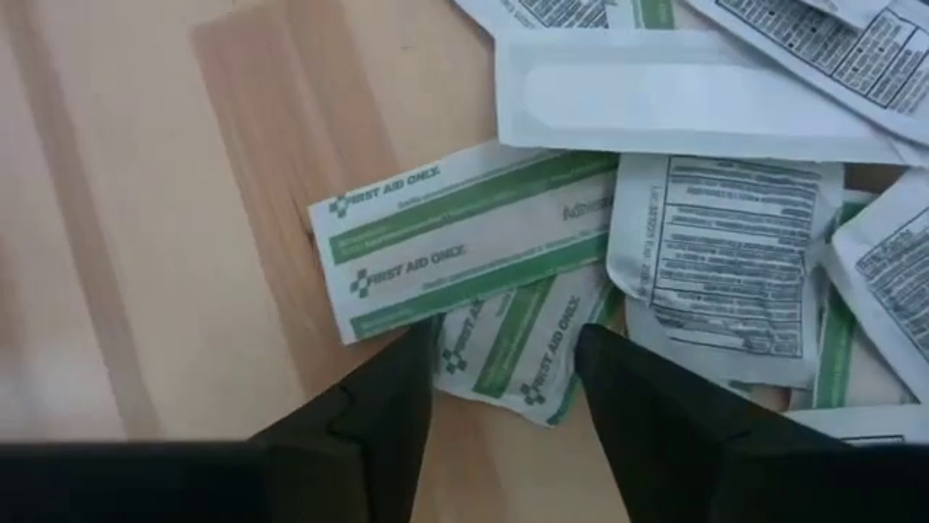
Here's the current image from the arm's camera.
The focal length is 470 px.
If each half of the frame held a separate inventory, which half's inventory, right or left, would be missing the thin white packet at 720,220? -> Left
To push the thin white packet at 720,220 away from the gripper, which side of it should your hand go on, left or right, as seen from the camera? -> Left
